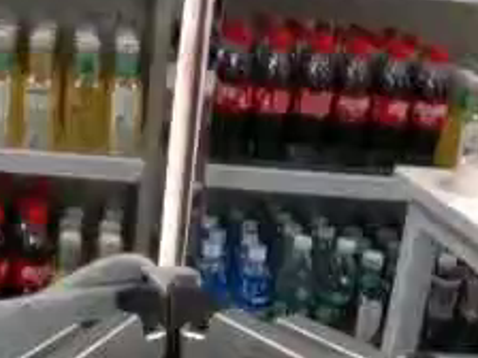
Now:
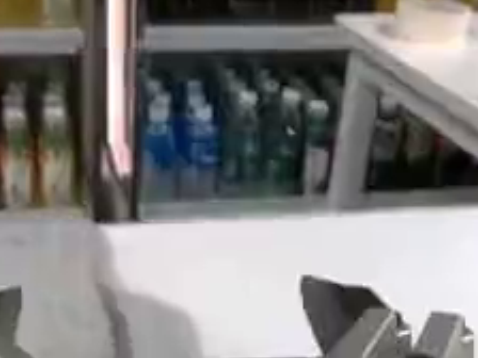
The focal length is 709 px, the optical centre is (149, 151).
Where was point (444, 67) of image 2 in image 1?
out of view
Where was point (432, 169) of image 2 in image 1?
out of view
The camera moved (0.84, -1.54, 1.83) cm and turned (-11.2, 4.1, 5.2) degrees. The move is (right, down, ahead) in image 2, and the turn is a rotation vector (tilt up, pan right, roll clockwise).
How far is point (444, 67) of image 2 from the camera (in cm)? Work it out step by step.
In image 1: out of view, so can't triangulate
Depth ≈ 86.2 cm
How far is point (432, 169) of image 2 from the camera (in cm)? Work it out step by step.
In image 1: out of view, so can't triangulate
Depth ≈ 139.5 cm
